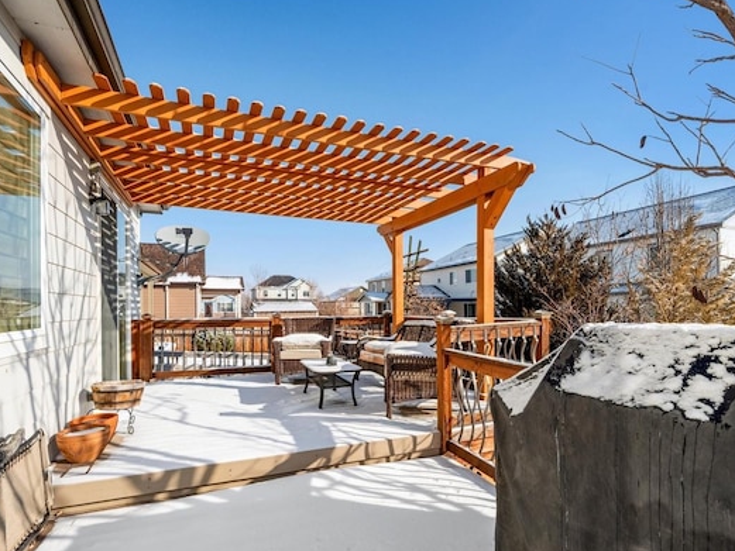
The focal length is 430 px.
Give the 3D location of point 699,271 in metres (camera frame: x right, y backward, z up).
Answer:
(7.46, -9.20, 0.09)

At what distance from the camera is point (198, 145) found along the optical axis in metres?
4.75

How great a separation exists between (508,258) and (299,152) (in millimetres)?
10660

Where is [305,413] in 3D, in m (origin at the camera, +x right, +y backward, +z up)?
(-0.69, -4.77, -1.57)

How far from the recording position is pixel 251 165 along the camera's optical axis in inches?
211

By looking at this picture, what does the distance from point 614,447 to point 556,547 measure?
55 cm

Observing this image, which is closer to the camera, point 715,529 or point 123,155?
point 715,529

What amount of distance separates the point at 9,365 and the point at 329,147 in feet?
11.5

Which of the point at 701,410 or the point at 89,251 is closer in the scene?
the point at 701,410

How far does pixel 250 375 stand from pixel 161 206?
11.5 ft

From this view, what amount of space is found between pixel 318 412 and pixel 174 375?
11.1 feet

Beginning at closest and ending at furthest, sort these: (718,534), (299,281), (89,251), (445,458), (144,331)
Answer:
(718,534), (445,458), (89,251), (144,331), (299,281)

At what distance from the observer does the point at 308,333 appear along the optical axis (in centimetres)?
757

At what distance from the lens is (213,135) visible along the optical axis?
4.67 meters

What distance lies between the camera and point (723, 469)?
1.09 m

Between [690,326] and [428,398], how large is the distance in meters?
3.50

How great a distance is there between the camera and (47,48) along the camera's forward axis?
11.0 feet

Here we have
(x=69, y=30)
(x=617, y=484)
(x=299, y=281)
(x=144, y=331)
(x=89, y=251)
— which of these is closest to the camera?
(x=617, y=484)

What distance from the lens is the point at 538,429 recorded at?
1.73m

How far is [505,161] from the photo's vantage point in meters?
5.12

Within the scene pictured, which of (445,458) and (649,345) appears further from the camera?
(445,458)

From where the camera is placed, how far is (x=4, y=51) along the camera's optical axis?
9.12 feet

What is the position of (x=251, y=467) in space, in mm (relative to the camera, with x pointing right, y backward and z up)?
(-901, -3314, -1507)
